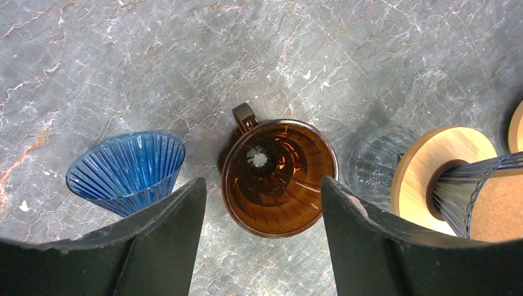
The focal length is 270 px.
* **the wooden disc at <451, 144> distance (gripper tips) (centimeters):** 19.3
